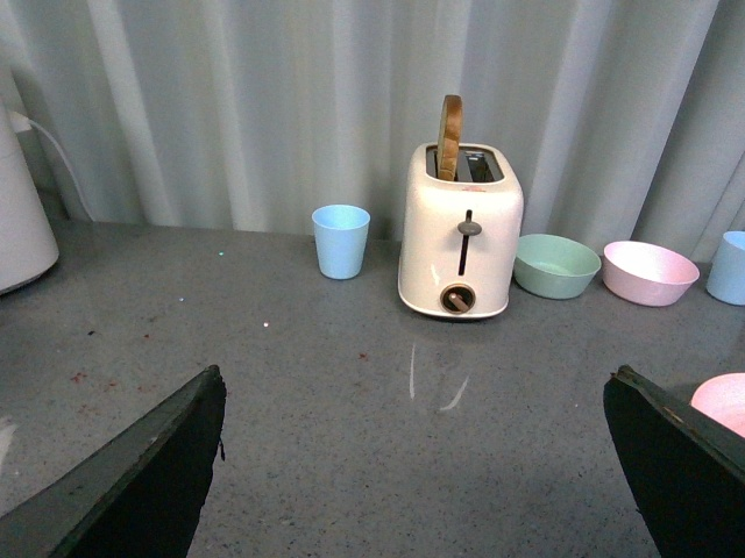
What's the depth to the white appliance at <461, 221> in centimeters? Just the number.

48.3

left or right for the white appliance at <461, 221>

right

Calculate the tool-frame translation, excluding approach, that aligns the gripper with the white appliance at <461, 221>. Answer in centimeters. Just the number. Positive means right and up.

(8.5, -11.4)

